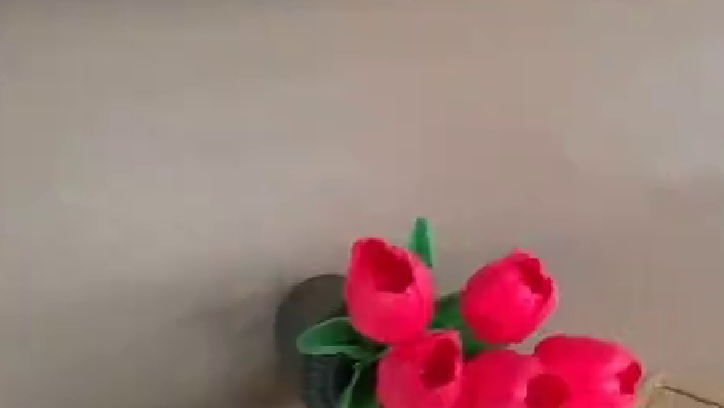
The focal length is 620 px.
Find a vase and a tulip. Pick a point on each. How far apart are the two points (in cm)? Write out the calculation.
Vase: at (312, 301), depth ≈ 46.9 cm
Tulip: at (510, 296), depth ≈ 23.6 cm
Offset in the image plane ≈ 12.6 cm
Depth offset = 46.9 - 23.6 = 23.3 cm
Straight-line distance = √(offset in the image plane² + depth offset²) = √(12.6² + 23.3²) = 26.5 cm
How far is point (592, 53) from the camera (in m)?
0.612
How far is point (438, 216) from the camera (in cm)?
56.7
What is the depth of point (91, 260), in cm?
47.2
